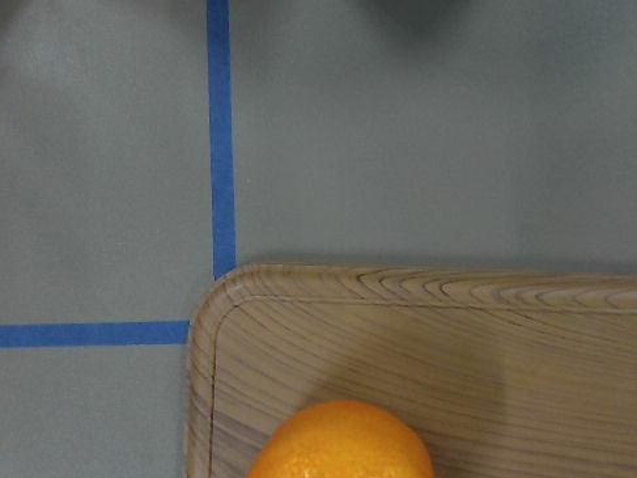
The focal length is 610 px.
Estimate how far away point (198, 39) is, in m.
0.27
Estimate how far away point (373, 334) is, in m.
0.25
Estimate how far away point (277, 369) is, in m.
0.25
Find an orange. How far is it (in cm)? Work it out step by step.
Location: (338, 465)
Endpoints: (255, 462), (430, 462)
Apparent size = 430 - 255 = 175 px
Physical size: about 6.1 cm
Depth = focal length * physical size / apparent size = 610 * 6.1 / 175 = 21.3 cm
